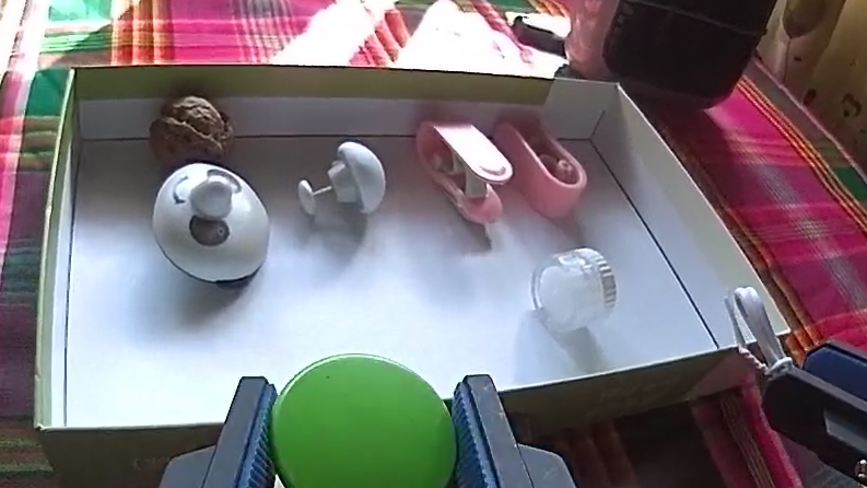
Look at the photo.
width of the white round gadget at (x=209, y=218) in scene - 3.9 cm
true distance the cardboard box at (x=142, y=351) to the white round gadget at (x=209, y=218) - 4.7 cm
